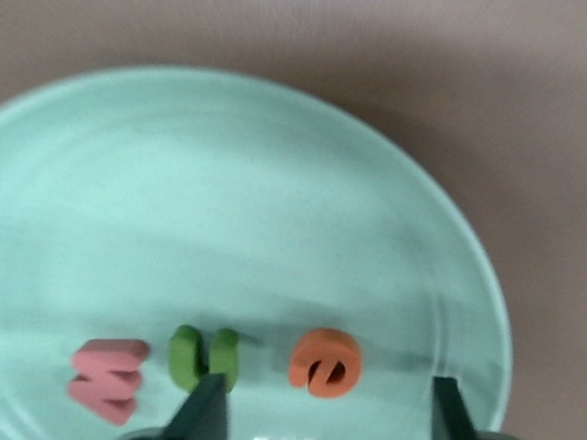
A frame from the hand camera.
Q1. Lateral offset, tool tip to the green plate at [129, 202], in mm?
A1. 67 mm to the left

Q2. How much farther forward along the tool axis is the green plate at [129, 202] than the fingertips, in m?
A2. about 0.012 m

